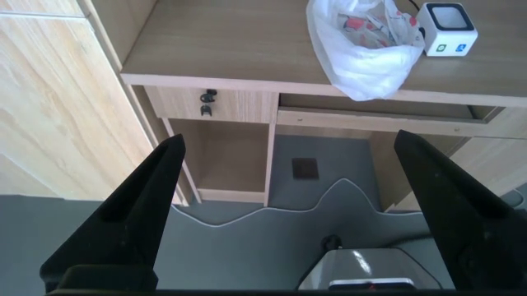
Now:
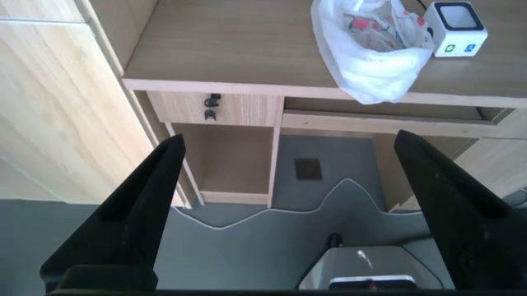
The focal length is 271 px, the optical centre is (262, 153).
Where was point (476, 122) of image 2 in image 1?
[467, 121]
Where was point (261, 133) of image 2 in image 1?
[257, 132]
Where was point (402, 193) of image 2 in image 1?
[397, 193]
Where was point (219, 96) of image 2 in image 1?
[215, 92]
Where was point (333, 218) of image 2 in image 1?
[329, 217]
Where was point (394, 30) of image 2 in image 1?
[387, 29]
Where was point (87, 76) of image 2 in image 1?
[86, 70]
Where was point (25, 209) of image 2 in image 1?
[24, 205]
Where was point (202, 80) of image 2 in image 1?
[198, 75]
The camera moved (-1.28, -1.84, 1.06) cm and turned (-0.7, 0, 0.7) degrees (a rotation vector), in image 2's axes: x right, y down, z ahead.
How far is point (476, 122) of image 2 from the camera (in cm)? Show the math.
Same point in image 1: (467, 121)
Lens distortion: small
Without the rotation = (467, 121) rotated by (0.7, 0, -0.7) degrees = (467, 115)
Disparity in x = 467 − 476 = -9 px, too small to triangulate
Depth by eye ≈ 63.8 cm
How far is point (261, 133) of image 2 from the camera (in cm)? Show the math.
Same point in image 1: (257, 132)
Lens distortion: small
Without the rotation = (257, 132) rotated by (0.7, 0, -0.7) degrees = (257, 129)
Disparity in x = 257 − 261 = -4 px, too small to triangulate
Depth by eye ≈ 119.4 cm
